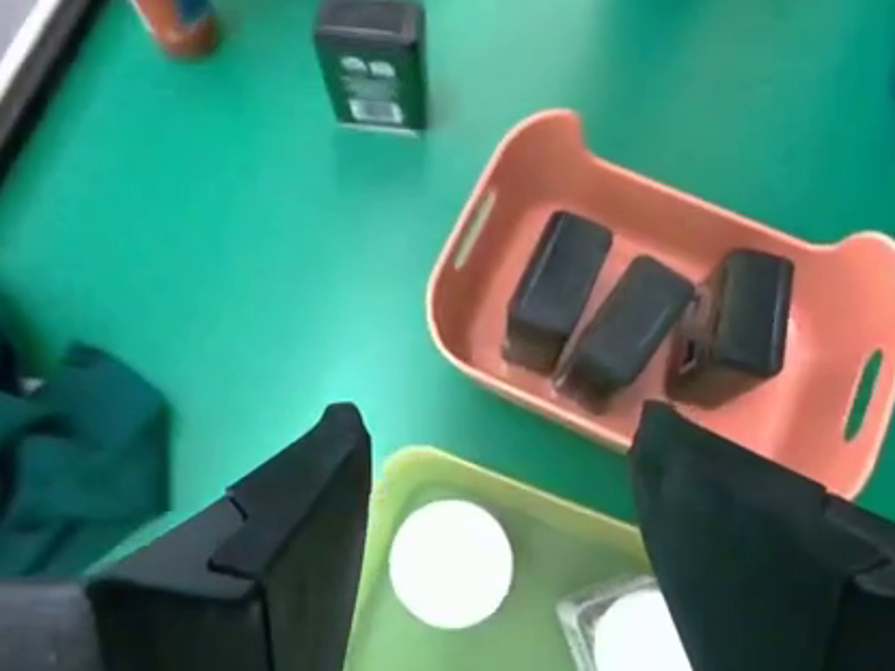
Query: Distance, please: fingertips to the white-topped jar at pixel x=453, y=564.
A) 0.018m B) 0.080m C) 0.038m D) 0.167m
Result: D
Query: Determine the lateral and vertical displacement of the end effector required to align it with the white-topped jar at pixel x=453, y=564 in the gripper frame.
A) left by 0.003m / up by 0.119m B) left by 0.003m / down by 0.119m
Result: B
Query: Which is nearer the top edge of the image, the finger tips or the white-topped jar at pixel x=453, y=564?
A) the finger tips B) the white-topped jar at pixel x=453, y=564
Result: A
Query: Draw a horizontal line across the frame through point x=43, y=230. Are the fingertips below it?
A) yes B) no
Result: A
